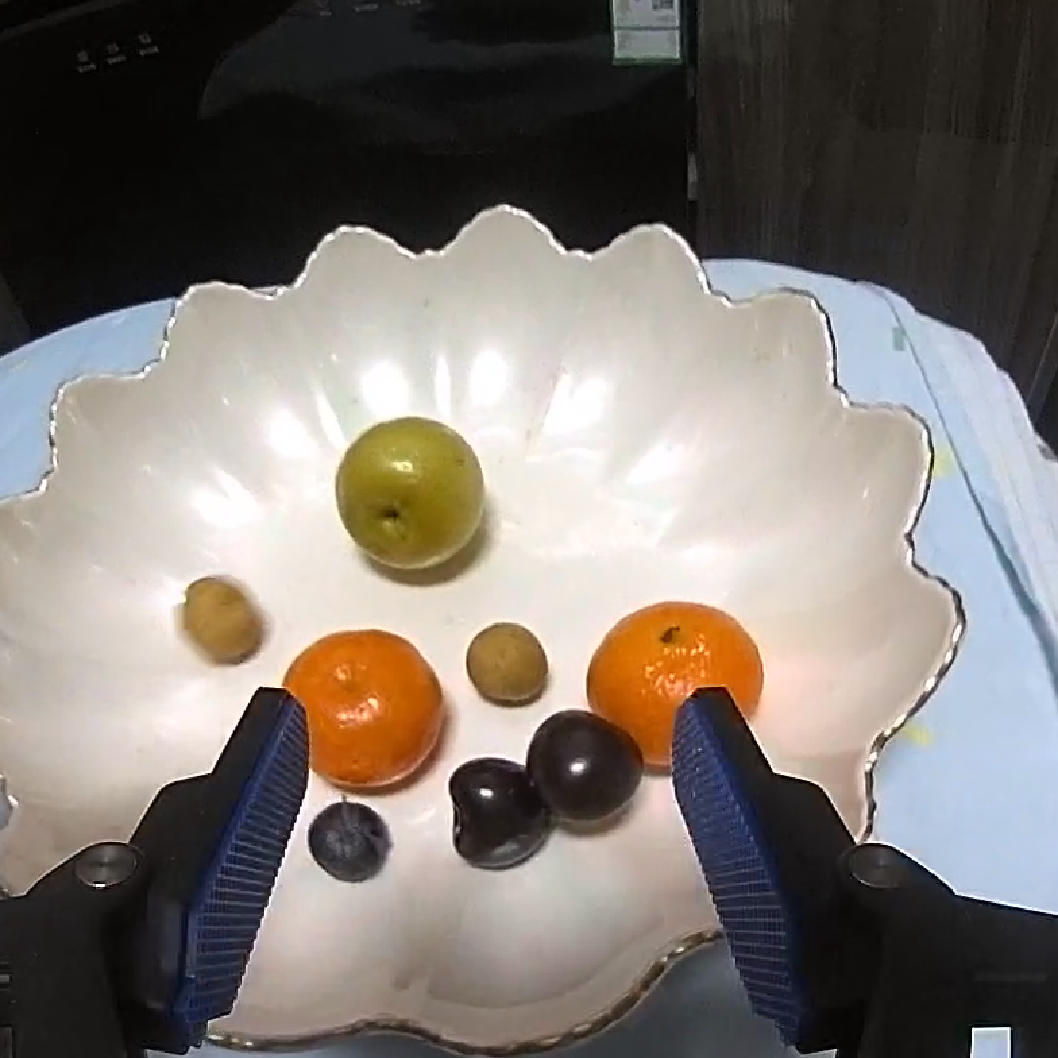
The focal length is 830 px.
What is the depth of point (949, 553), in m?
0.253
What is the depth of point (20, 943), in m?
0.060
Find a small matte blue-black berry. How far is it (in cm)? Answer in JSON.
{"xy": [347, 841], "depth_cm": 20.5}
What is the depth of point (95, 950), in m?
0.062
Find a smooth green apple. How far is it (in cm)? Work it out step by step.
Pixel: (412, 493)
Edges: (392, 420), (430, 571)
Size in the image = √((430 - 392)² + (571 - 420)²) = 156 px
Actual size ≈ 4.8 cm
Distance = focal length × actual size / size in the image = 830 × 4.8 / 156 = 25.5 cm
